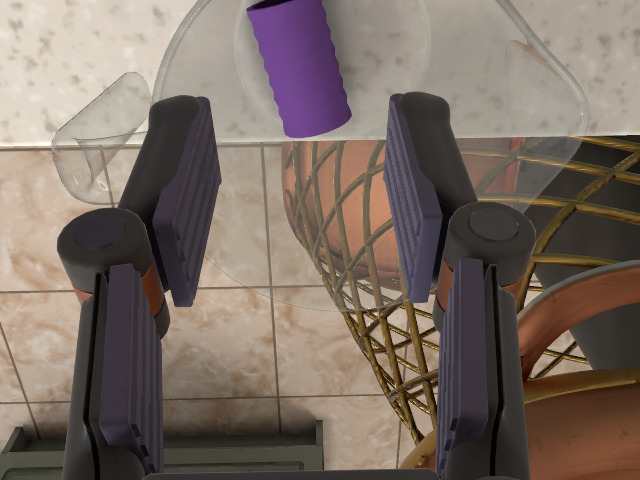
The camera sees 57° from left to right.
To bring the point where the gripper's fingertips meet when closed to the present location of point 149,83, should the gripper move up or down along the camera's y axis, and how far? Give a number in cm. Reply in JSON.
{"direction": "up", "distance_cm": 6.7}

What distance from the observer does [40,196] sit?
1242 millimetres

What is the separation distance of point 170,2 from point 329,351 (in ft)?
4.057

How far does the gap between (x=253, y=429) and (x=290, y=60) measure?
1453mm

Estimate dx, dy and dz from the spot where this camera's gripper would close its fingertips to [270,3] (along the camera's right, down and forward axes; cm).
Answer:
(-2.0, -9.9, 15.3)

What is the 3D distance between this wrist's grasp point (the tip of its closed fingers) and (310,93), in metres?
0.155

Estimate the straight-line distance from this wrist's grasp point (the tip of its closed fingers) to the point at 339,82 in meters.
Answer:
0.165

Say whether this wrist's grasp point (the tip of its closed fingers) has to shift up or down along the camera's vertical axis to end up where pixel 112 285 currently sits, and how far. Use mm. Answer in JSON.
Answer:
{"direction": "down", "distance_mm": 23}

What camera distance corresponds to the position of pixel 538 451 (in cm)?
36.9

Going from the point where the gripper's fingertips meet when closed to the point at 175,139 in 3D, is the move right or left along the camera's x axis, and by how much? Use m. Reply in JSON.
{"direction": "left", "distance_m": 0.025}

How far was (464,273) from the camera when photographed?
3.76 inches

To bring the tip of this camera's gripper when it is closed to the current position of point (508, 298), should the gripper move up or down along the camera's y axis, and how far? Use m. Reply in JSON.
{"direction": "down", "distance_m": 0.025}

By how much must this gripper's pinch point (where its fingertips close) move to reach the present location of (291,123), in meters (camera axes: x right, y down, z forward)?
(-0.010, -0.042, 0.158)

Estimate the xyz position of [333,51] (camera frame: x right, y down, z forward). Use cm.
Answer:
(0.6, -9.0, 28.3)

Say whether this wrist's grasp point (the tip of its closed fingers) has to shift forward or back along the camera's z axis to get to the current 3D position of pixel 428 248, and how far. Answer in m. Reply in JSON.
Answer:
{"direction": "back", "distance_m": 0.024}

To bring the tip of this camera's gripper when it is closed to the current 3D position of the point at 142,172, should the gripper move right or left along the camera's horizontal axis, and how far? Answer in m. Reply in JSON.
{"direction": "left", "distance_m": 0.030}

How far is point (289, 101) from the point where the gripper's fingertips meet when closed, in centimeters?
15.7

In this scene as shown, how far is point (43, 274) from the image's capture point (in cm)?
133.7

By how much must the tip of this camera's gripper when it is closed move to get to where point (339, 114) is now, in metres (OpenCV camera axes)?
(0.014, -0.046, 0.156)
